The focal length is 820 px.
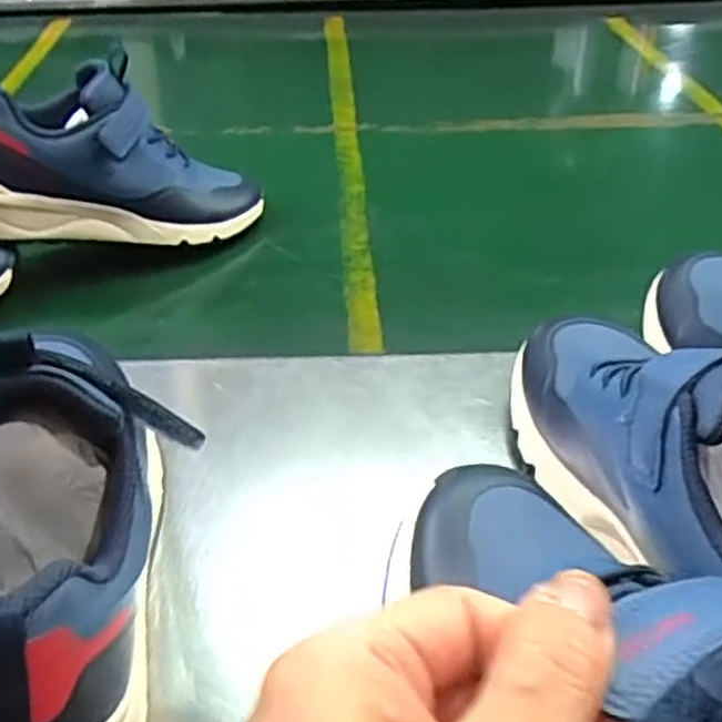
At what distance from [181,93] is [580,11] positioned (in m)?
0.566

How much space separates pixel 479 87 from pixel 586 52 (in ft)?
0.499

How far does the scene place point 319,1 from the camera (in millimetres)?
1039

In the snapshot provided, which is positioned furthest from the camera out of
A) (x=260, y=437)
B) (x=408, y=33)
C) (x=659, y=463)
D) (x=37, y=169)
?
(x=408, y=33)

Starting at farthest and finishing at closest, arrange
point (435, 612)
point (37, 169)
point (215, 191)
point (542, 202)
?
point (542, 202), point (215, 191), point (37, 169), point (435, 612)

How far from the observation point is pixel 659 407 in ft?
0.894

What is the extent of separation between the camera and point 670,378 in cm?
27.8

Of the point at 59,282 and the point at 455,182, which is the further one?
the point at 455,182

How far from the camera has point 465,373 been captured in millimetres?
425

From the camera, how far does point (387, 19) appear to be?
109.5cm

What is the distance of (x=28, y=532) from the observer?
25.7cm

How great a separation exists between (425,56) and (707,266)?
834 millimetres

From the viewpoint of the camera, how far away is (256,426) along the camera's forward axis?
15.58 inches

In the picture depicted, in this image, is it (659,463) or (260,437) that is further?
(260,437)

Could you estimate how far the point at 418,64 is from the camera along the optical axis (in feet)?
3.835

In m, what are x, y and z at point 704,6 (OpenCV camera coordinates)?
(0.454, -0.469, 1.096)

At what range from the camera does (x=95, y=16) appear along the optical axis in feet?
3.369

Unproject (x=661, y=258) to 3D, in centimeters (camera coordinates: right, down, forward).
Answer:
(28.0, -9.6, 78.5)

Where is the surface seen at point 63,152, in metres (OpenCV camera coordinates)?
(-0.182, -0.127, 0.489)

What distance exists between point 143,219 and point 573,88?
84.8 centimetres

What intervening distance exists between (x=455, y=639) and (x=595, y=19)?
3.552 feet

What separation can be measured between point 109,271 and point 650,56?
0.845 m

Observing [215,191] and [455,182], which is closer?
[215,191]
